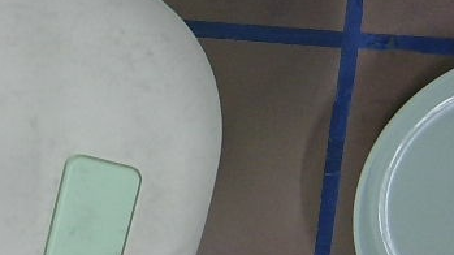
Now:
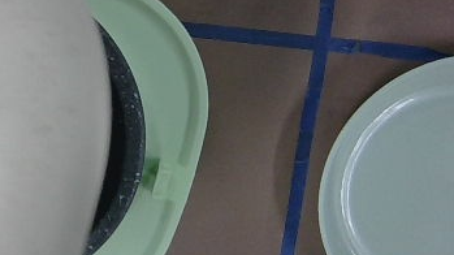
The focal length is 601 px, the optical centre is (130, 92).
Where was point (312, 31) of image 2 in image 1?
[340, 26]
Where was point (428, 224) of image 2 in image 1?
out of view
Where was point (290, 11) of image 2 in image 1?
[314, 4]
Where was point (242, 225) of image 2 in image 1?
[267, 247]
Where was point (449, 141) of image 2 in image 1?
out of view
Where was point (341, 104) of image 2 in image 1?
[375, 108]
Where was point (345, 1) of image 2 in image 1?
out of view
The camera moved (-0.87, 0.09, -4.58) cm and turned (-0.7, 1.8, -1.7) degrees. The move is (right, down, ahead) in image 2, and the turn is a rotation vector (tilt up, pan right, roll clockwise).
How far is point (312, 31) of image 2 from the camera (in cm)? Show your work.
In image 1: (340, 26)
Lens distortion: small
Without the rotation = (340, 26) rotated by (0.7, -1.8, 1.7) degrees = (321, 25)
Disparity in x = 321 - 312 = 9 px, too small to triangulate
Depth ~ 41.8 cm
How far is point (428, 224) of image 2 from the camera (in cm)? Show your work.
In image 1: out of view, so can't triangulate
Depth ~ 42.5 cm
